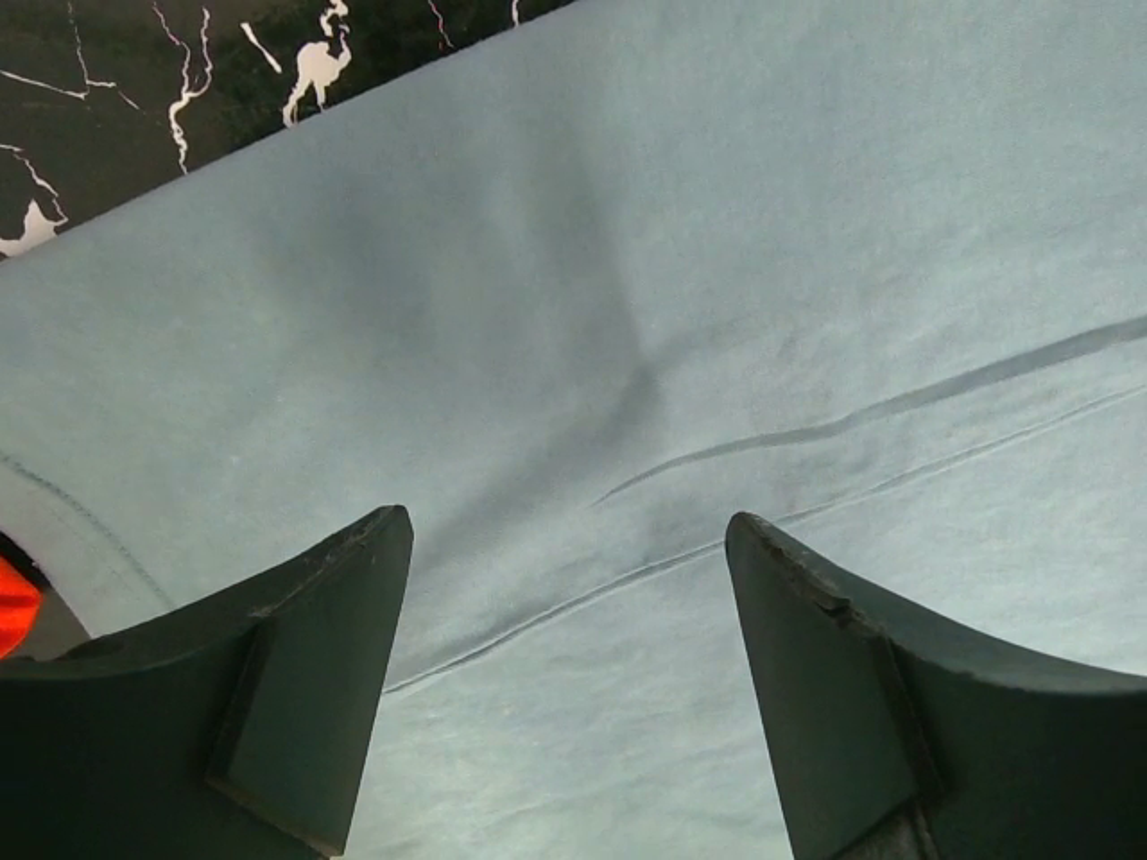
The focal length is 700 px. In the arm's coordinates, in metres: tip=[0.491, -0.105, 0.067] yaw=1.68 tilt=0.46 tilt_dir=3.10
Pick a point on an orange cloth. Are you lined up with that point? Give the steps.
Orange cloth: pixel (22, 599)
Where the gripper would land: (556, 431)
Gap right in the picture ~ -0.154 m
Gap up in the picture ~ -0.046 m
Picture right, in the arm's axes = (cos(yaw), sin(yaw)) = (cos(1.68), sin(1.68)) = (-0.109, 0.994)
Picture up, in the arm's axes = (-sin(yaw), cos(yaw)) = (-0.994, -0.109)
Move = gap right * picture right + gap up * picture up = -0.154 * (-0.109, 0.994) + (-0.046) * (-0.994, -0.109) = (0.063, -0.148) m
Target = tip + move = (0.491, -0.105) + (0.063, -0.148) = (0.554, -0.253) m
Distance to move = sqrt(0.063**2 + (-0.148)**2) = 0.161 m
Lined up (within 0.02 m)? 0.161 >= 0.02, so no
